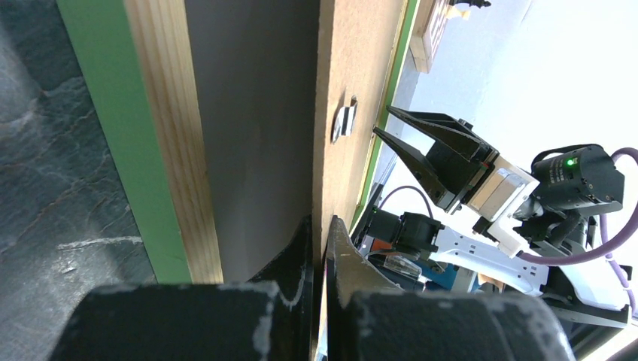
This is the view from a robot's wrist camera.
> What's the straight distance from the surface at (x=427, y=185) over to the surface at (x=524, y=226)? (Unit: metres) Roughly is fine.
0.14
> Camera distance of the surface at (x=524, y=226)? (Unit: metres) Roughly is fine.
0.39
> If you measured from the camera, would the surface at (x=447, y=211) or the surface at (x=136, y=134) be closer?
surface at (x=136, y=134)
